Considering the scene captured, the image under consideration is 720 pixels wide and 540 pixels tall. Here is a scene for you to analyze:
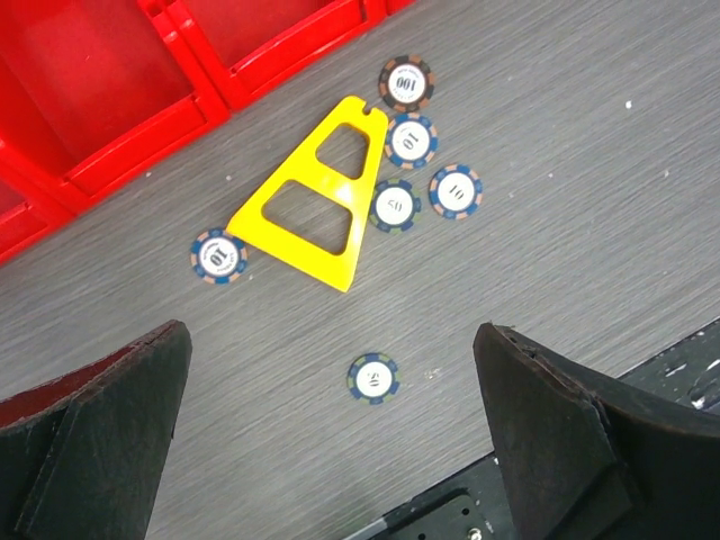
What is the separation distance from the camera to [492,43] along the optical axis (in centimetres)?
35.8

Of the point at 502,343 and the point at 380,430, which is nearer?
the point at 502,343

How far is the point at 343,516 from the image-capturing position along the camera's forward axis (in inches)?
15.12

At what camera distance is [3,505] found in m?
0.064

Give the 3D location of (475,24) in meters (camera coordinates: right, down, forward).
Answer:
(0.084, -0.179, 0.355)

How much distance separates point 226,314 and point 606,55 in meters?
0.345

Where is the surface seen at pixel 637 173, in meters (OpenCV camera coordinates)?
(0.216, -0.075, 0.381)

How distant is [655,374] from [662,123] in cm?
20.0

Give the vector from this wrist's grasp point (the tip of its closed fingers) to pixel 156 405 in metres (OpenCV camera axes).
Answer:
(-0.044, 0.015, -0.030)

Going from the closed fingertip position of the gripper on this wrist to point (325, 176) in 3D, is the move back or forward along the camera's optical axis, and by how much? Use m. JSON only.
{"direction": "forward", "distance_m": 0.190}

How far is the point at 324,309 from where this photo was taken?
36.5 cm

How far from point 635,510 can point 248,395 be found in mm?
325

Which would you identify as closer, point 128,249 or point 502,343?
point 502,343

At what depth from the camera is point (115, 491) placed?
0.316ft

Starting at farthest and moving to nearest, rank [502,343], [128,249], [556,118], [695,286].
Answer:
[695,286] → [556,118] → [128,249] → [502,343]

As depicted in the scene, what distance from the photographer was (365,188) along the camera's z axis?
0.343m

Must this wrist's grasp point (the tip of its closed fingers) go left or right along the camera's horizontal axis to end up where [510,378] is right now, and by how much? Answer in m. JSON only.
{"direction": "right", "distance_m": 0.044}

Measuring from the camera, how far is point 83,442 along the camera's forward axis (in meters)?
0.084

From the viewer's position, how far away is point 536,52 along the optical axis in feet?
1.188

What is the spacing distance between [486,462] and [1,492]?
1.254ft

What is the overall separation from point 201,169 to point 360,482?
268 mm

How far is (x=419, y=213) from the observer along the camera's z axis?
0.363 meters

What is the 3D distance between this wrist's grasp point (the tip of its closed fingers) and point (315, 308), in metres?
0.217

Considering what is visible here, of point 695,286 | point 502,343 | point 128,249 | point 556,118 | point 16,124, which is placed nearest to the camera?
point 502,343

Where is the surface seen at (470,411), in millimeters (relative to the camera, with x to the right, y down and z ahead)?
(88, 112, 387)

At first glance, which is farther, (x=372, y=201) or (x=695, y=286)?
(x=695, y=286)

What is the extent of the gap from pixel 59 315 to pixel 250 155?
180mm
